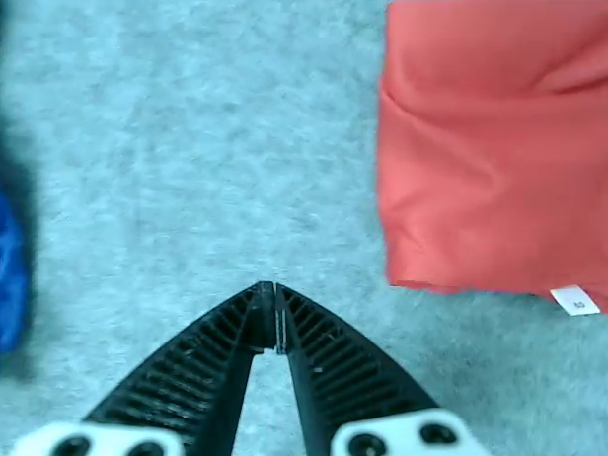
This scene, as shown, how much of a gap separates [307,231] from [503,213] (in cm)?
9.7

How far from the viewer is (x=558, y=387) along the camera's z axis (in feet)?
0.902

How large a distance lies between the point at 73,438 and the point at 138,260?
0.185 meters

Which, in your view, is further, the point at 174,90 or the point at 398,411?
the point at 174,90

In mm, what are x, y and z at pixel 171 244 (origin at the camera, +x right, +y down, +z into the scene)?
(-74, 9, 247)

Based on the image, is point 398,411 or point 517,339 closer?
point 398,411

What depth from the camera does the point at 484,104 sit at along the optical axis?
0.668 feet

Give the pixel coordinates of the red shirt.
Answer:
(500, 147)

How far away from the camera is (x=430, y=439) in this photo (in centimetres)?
7.8

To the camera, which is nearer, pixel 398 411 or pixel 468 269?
pixel 398 411

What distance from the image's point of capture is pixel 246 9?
0.690 ft

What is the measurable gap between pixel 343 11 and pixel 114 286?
19.0 cm

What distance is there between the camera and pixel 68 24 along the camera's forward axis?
0.211m

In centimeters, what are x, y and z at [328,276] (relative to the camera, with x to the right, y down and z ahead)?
(1.4, 2.7, 25.3)

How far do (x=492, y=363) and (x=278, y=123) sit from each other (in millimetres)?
186

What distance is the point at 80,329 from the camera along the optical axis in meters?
0.261

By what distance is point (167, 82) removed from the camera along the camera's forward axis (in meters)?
0.220

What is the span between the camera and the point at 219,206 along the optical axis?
9.47 inches
